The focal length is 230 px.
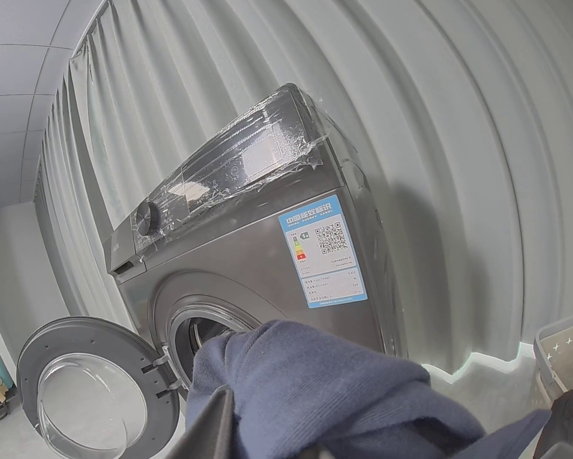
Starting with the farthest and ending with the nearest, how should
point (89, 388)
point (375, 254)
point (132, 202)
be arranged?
1. point (132, 202)
2. point (89, 388)
3. point (375, 254)

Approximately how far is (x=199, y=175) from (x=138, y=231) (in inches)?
6.64

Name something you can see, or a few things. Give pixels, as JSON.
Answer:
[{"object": "cloth", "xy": [331, 396]}]

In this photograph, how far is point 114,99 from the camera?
111.7 centimetres

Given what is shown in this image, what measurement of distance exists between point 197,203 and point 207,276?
11.3 centimetres

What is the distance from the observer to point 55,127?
1.399 metres

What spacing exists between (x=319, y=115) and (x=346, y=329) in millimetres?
233

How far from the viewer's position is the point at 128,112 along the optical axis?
110.1 cm

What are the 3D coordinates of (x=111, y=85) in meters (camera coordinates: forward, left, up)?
(1.121, 1.094, 1.035)

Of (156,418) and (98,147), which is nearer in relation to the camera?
(156,418)

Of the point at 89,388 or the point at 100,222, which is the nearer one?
the point at 89,388

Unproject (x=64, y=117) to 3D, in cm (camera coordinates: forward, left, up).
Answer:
(127.2, 179.3, 107.3)

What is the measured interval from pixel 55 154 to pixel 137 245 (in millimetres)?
2352

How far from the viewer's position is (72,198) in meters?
1.358

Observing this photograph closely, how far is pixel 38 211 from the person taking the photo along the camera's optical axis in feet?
8.113

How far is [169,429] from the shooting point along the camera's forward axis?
37.8 cm

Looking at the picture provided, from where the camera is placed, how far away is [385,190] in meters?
0.751

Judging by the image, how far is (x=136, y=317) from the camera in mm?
467
